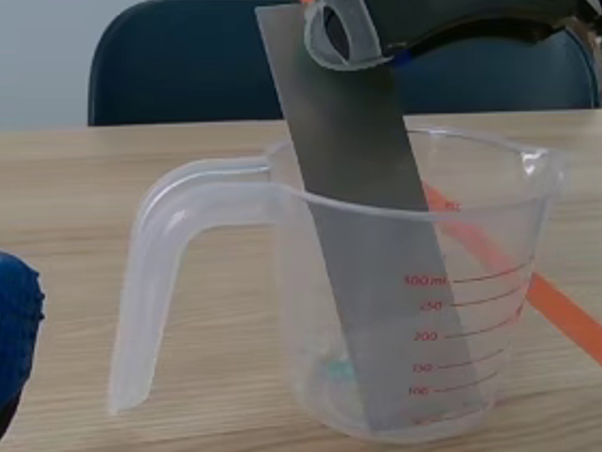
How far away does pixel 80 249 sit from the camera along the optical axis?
0.421 m

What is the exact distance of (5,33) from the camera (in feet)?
4.248

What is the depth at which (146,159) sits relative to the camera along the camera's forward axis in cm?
56.5

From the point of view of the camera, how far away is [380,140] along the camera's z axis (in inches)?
11.97

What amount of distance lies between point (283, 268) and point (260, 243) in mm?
175

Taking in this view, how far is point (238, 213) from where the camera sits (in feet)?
0.840

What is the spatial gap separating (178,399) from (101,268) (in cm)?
12.2

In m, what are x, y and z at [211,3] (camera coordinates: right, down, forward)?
(-0.077, -0.191, 0.745)

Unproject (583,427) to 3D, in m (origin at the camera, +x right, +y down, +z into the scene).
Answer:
(0.098, 0.070, 0.288)

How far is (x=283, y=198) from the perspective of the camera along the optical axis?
0.245 meters

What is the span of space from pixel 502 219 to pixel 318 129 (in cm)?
8.4

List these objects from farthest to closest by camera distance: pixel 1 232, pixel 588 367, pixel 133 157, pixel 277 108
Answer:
pixel 277 108 > pixel 133 157 > pixel 1 232 > pixel 588 367

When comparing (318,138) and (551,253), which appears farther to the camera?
(551,253)

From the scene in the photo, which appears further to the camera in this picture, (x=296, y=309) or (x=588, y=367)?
(x=588, y=367)

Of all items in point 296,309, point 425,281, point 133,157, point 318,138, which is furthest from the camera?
point 133,157

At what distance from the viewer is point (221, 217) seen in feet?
0.841

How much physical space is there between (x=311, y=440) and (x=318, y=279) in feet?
0.204

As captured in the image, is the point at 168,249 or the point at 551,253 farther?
the point at 551,253

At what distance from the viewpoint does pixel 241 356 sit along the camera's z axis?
32.7cm

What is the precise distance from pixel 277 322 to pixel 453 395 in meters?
0.105

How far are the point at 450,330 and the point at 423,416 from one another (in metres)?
0.037

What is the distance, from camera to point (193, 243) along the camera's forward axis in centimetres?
43.3

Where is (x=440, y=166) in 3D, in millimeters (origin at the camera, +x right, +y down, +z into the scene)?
(50, -21, 306)
